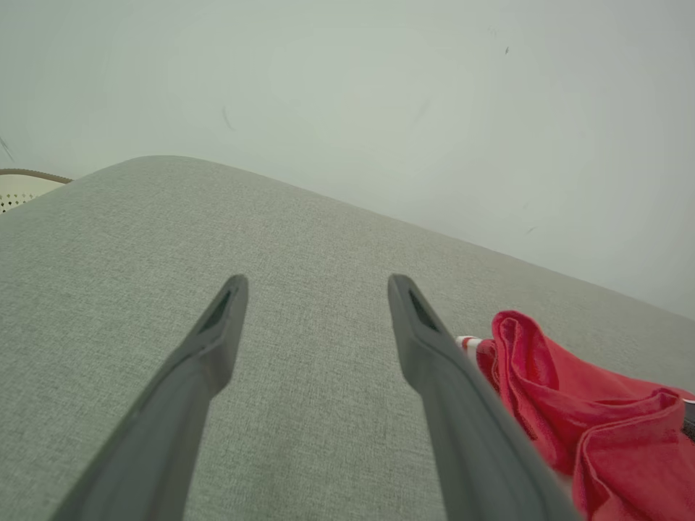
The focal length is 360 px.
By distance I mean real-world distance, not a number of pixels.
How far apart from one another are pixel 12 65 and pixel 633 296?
3.857 feet

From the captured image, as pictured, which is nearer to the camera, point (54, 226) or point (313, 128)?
point (54, 226)

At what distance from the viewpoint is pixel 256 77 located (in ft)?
1.72

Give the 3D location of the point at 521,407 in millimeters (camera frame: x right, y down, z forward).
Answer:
(94, 80, 202)

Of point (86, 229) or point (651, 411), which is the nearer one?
point (651, 411)

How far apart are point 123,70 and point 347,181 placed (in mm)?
407

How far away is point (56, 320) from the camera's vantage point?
0.605 ft

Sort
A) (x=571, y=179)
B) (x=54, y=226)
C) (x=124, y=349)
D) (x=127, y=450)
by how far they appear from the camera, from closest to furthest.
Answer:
(x=127, y=450) → (x=124, y=349) → (x=54, y=226) → (x=571, y=179)

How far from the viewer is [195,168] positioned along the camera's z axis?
40.7 cm

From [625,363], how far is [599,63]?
1.414ft

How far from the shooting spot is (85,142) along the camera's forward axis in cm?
57.3

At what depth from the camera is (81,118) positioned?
55.3cm

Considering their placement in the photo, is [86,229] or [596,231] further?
[596,231]

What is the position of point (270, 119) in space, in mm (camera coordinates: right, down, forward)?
(-126, -228, 555)

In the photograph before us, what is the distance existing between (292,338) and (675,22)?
66.8 centimetres

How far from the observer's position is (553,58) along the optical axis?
50.9 cm

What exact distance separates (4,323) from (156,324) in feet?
0.27

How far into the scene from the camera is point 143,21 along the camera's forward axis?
48.7cm

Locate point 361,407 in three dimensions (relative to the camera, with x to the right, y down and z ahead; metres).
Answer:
(0.007, 0.083, 0.201)

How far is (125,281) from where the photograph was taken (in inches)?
8.65

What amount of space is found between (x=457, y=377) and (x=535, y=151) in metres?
0.60

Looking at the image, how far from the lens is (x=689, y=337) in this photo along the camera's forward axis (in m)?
0.44

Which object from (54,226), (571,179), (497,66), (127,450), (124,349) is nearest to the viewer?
(127,450)
